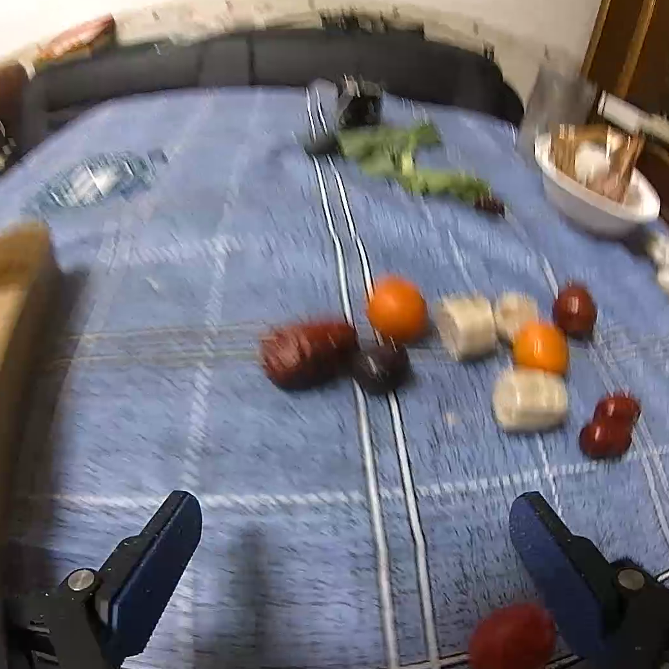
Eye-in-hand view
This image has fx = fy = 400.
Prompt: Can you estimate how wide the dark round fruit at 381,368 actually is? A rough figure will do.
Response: 3cm.

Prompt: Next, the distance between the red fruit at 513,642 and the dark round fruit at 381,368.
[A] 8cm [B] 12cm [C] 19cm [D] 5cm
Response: [B]

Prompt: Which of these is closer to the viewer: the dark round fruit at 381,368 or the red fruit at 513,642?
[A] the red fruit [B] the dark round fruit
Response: [A]

